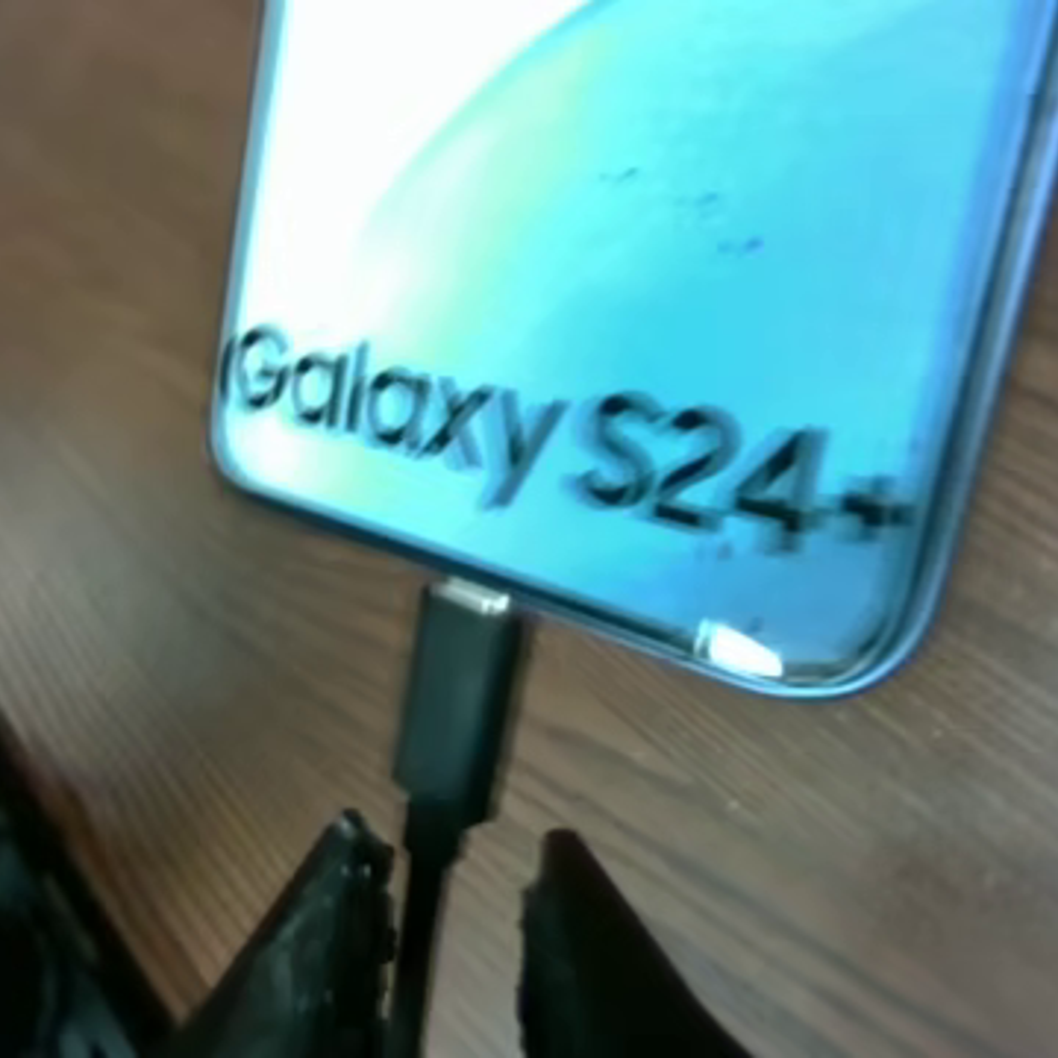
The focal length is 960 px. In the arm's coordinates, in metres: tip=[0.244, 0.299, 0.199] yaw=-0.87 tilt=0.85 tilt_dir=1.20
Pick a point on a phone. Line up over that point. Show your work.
Phone: pixel (636, 239)
Going straight down, the gripper lands at: (471, 875)
Error right in the picture ~ 0.028 m
Error up in the picture ~ 0.049 m
Picture right, in the arm's axes = (cos(yaw), sin(yaw)) = (cos(-0.87), sin(-0.87)) = (0.645, -0.764)
Picture up, in the arm's axes = (-sin(yaw), cos(yaw)) = (0.764, 0.645)
Move = error right * picture right + error up * picture up = 0.028 * (0.645, -0.764) + 0.049 * (0.764, 0.645) = (0.055, 0.010) m
New position = tip + move = (0.244, 0.299) + (0.055, 0.010) = (0.299, 0.309) m
Length of the move = sqrt(0.055**2 + 0.010**2) = 0.056 m
Already lined up (within 0.02 m)? 0.056 >= 0.02, so no
